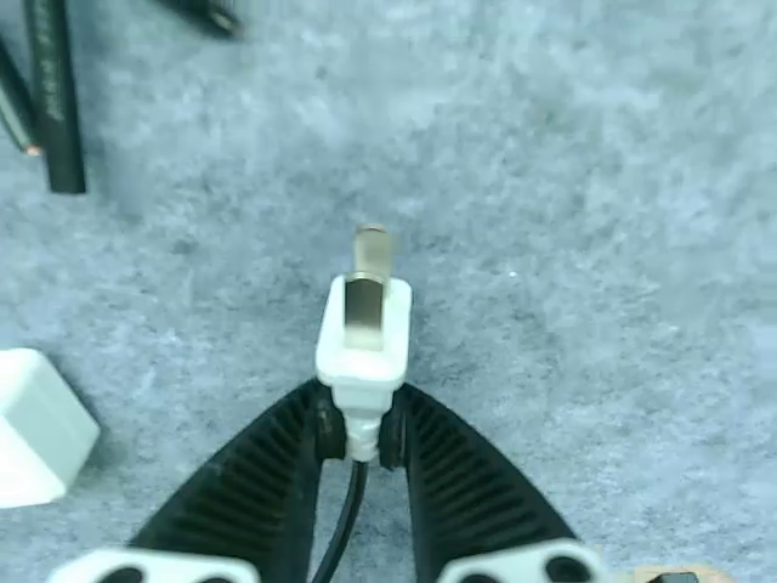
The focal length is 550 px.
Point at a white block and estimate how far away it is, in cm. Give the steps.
Position in the image: (37, 425)
Edges: (50, 361), (50, 502)
Apparent size = 502 - 361 = 141 px
Real size ~ 2.9 cm
Distance = focal length * real size / apparent size = 550 * 2.9 / 141 = 11.3 cm
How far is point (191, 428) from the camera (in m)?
0.130
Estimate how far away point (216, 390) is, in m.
0.124
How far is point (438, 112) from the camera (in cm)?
9.1
